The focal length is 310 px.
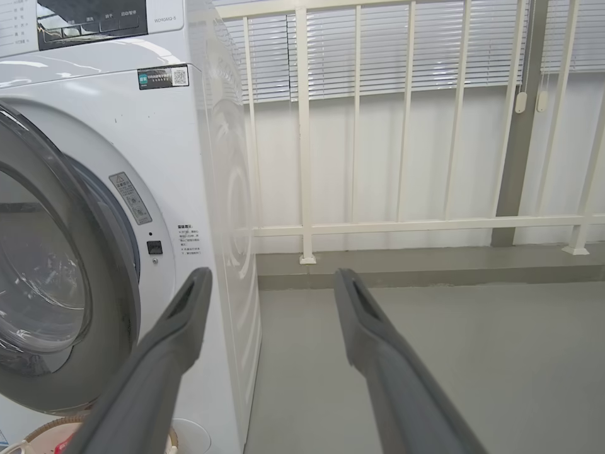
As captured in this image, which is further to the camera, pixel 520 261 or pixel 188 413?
pixel 520 261

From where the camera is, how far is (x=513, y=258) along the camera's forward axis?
142.0cm

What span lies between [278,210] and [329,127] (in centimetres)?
44.1

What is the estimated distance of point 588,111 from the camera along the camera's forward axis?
57.04 inches

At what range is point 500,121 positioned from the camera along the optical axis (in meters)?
1.437

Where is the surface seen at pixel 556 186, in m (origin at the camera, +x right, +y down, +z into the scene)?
(1.121, -0.175, 1.516)

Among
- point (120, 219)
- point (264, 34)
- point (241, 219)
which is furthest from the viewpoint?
point (264, 34)

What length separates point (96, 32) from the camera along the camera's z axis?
0.368m

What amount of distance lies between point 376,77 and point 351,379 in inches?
45.39

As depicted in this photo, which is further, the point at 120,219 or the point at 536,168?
the point at 536,168

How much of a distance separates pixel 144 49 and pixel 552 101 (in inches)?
64.97

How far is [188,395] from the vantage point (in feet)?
1.675

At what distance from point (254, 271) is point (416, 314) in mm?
627

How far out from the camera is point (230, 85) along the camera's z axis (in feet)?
2.066

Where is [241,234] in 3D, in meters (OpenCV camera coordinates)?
(-0.141, 0.015, 0.684)

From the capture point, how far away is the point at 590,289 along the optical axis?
1.258m

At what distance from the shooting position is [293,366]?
0.869m

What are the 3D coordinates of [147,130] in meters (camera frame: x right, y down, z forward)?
(-0.207, -0.129, 0.398)

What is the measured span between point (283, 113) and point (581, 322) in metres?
1.330

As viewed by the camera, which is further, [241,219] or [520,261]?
[520,261]

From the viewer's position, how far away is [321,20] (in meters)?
1.308

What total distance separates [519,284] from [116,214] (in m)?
1.472

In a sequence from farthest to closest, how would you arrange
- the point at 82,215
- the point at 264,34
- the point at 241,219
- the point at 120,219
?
1. the point at 264,34
2. the point at 241,219
3. the point at 120,219
4. the point at 82,215
